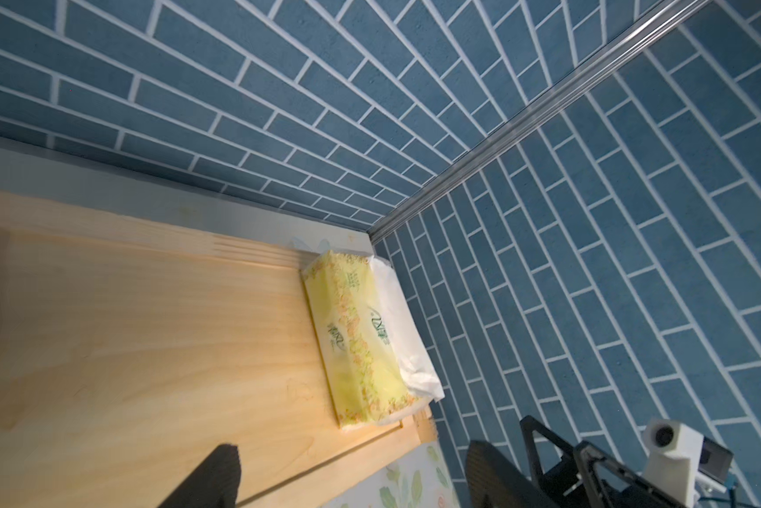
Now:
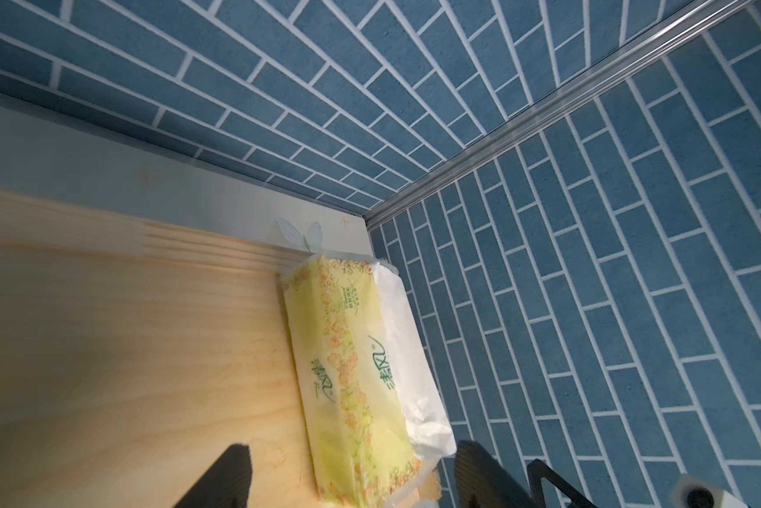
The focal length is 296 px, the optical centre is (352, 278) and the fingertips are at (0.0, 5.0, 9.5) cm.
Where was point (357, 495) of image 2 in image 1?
[364, 411]
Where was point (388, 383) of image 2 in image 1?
[384, 340]
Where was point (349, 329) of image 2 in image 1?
[352, 299]
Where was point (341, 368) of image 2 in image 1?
[348, 325]
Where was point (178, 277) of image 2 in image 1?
[231, 270]
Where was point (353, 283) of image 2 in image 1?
[354, 270]
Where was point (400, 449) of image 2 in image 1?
[396, 385]
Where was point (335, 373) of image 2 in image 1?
[344, 329]
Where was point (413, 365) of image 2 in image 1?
[405, 332]
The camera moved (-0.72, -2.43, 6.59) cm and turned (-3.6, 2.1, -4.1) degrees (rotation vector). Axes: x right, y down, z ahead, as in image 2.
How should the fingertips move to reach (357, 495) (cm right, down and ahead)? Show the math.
Same point in image 1: (364, 411)
Lens distortion: small
Corrected for the turn = (364, 411) rotated by (3.6, -2.1, 4.1) degrees = (344, 389)
Shift in y = 389 - 495 = -106 px
Pixels from centre = 389 - 278 = 111 px
Depth = (focal length * move down - pixels from centre * move ahead) / shift = (296 * (-2.43) - 111 * 6.59) / (-106) = (-719.28 - 731.49) / (-106) = -1450.77 / (-106) = 13.7 cm
Right of the camera ~ 0.2 cm
Down from the camera ~ 9.4 cm
From the fingertips = (right, down, depth) - fingertips = (0.2, 9.4, 13.7) - (0.0, 5.0, 9.5) = (0.2, 4.4, 4.2) cm
Between the fingers? no
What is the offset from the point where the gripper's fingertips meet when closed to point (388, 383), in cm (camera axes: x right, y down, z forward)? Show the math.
Same point in image 1: (384, 340)
Lens distortion: small
Corrected for the turn = (384, 340) rotated by (3.6, -2.1, 4.1) degrees = (369, 322)
Shift in y = 322 - 383 = -61 px
Pixels from centre = 322 - 278 = 44 px
Depth = (focal length * move down - pixels from centre * move ahead) / shift = (296 * (-2.43) - 44 * 6.59) / (-61) = (-719.28 - 289.96) / (-61) = -1009.24 / (-61) = 16.5 cm
Right of the camera ~ 2.0 cm
Down from the camera ~ 5.5 cm
From the fingertips = (right, down, depth) - fingertips = (2.0, 5.5, 16.5) - (0.0, 5.0, 9.5) = (2.0, 0.5, 7.0) cm
Between the fingers? no
